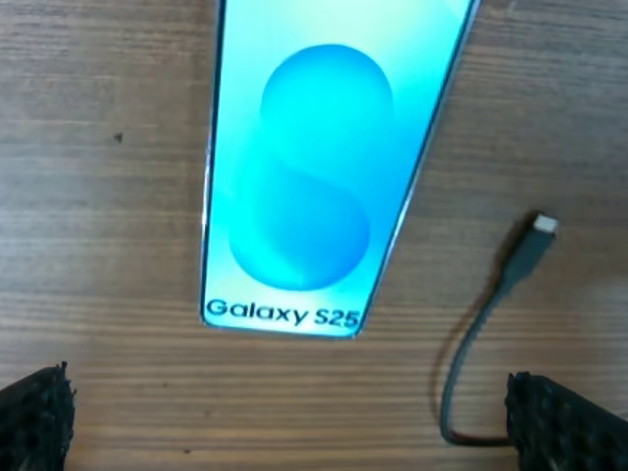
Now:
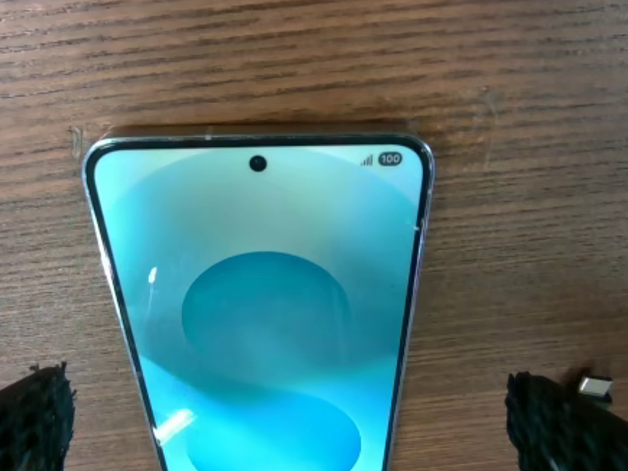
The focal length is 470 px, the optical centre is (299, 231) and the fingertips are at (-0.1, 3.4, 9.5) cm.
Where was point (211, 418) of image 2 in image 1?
[258, 200]
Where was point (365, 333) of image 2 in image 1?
[398, 136]
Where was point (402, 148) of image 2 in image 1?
out of view
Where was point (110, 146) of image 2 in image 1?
out of view
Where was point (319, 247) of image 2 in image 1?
[383, 50]
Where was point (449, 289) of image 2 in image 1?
[460, 119]
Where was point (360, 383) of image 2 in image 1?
[382, 184]
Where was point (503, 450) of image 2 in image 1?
[466, 279]
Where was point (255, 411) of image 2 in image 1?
[295, 199]
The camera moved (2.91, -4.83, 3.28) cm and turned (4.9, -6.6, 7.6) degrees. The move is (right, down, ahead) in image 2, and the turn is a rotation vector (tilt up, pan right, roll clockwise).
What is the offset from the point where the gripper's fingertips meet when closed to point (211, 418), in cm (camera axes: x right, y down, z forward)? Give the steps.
Same point in image 1: (258, 200)
Lens distortion: small
Corrected for the turn = (258, 200) rotated by (-4.9, 6.6, -7.6) degrees = (311, 242)
Shift in y = 242 - 418 = -176 px
Pixels from centre = 242 - 231 = 11 px
Depth = (focal length × move down - pixels from centre × move ahead) / shift = (470 × (-4.83) - 11 × 3.28) / (-176) = (-2270.1 - 36.08) / (-176) = -2306.18 / (-176) = 13.1 cm
Right of the camera = (x - centre x) × depth / focal length = (211 - 299) × 13.1 / 470 = -2.5 cm
Down from the camera = (y - centre y) × depth / focal length = (418 - 231) × 13.1 / 470 = 5.2 cm
Offset = (right, down, depth) - fingertips = (-2.5, 5.2, 13.1) - (-0.1, 3.4, 9.5) = (-2.4, 1.8, 3.6) cm
Between the fingers? no
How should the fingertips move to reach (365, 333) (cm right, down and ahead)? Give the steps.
Same point in image 1: (398, 136)
Lens distortion: small
Corrected for the turn = (398, 136) rotated by (-4.9, 6.6, -7.6) degrees = (443, 159)
Shift in y = 159 - 333 = -174 px
Pixels from centre = 159 - 231 = -72 px
Depth = (focal length × move down - pixels from centre × move ahead) / shift = (470 × (-4.83) - (-72) × 3.28) / (-174) = (-2270.1 - (-236.16)) / (-174) = -2033.94 / (-174) = 11.7 cm
Right of the camera = (x - centre x) × depth / focal length = (365 - 299) × 11.7 / 470 = 1.6 cm
Down from the camera = (y - centre y) × depth / focal length = (333 - 231) × 11.7 / 470 = 2.5 cm
Offset = (right, down, depth) - fingertips = (1.6, 2.5, 11.7) - (-0.1, 3.4, 9.5) = (1.7, -0.9, 2.2) cm
Between the fingers? no
